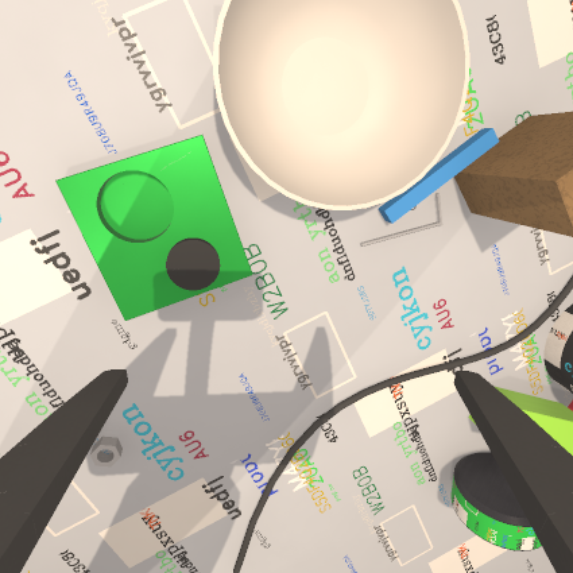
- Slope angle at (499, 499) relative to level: 90 degrees
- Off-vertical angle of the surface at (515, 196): 0 degrees
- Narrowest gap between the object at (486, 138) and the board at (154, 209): 4.3 inches
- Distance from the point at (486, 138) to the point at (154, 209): 9.9 inches
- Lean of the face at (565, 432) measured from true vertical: 90 degrees
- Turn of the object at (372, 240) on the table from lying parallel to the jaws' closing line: 13 degrees
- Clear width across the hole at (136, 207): 1.8 inches
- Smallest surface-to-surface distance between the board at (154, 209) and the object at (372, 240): 3.5 inches
